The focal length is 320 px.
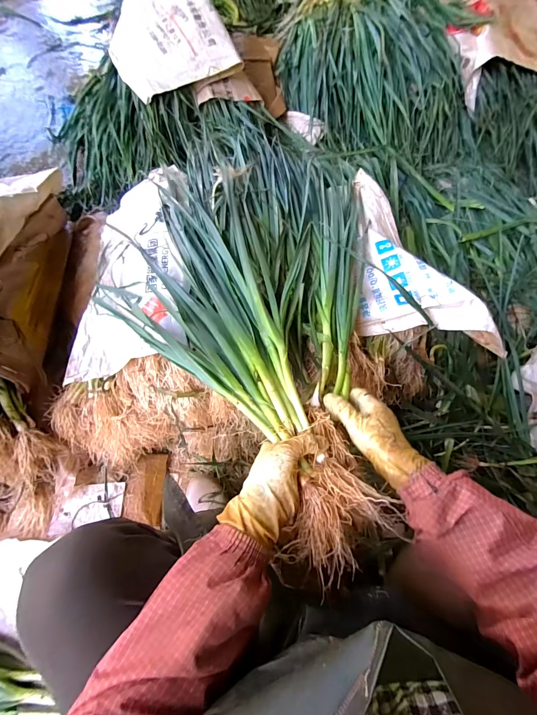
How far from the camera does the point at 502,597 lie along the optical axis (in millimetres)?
282

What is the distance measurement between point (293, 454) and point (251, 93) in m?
1.10

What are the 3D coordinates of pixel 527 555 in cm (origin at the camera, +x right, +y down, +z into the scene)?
(22.3, 17.1, 27.8)

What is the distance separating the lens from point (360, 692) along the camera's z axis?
0.524 ft

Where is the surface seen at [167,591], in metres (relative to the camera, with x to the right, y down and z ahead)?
(-0.086, 0.200, 0.275)

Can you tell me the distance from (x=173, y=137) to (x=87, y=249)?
43.7cm

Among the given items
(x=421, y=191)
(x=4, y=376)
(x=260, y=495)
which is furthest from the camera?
(x=421, y=191)

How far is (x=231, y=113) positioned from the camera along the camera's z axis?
0.97 metres

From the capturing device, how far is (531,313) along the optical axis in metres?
0.75

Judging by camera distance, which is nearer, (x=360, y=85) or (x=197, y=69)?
(x=197, y=69)

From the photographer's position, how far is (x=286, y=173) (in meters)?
0.73

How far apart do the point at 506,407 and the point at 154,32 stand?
1341 millimetres

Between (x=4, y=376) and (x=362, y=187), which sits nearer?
(x=4, y=376)

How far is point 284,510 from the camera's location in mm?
346

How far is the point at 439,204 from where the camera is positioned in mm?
884

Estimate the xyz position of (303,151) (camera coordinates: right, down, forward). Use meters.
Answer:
(0.094, -0.556, 0.872)

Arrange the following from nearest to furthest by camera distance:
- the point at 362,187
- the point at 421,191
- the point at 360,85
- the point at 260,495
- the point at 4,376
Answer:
1. the point at 260,495
2. the point at 4,376
3. the point at 362,187
4. the point at 421,191
5. the point at 360,85

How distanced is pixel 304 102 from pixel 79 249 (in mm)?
909

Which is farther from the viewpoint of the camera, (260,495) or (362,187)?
(362,187)

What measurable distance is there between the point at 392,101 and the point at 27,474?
139.3 centimetres

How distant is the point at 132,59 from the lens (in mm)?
932

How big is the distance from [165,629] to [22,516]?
562 millimetres

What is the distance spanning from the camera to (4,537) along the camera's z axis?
0.63 m
